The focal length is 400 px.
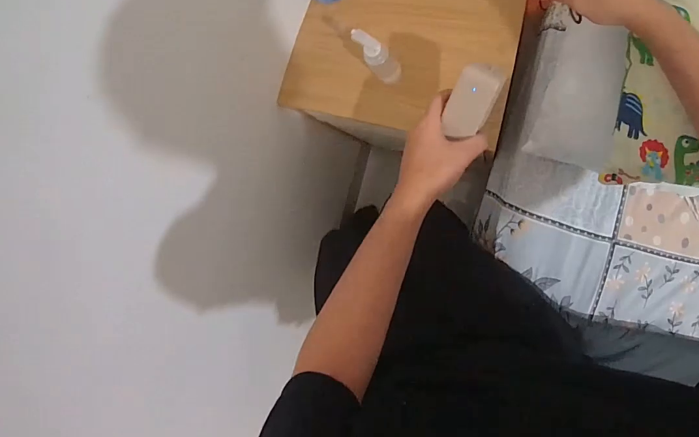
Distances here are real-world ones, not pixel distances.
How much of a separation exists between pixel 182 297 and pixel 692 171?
2.362 ft

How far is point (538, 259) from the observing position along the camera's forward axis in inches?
23.56

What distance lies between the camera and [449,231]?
68.9 cm

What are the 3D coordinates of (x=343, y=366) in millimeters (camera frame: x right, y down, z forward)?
(-10, 154, 397)

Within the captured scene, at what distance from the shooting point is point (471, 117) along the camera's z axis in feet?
1.424

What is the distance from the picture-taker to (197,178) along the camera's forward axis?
56.2cm

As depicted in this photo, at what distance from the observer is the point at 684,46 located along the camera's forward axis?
24.7 centimetres

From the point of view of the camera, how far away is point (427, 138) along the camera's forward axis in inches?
17.77

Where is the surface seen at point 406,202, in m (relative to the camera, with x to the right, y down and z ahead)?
(0.062, -0.018, 0.434)

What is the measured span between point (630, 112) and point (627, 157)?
5.4cm

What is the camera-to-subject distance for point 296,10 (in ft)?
2.154

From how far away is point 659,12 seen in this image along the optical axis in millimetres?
260

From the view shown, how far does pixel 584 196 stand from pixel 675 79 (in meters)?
0.292

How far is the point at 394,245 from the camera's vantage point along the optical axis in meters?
0.425

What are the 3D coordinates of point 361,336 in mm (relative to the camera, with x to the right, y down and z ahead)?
(10, 123, 406)
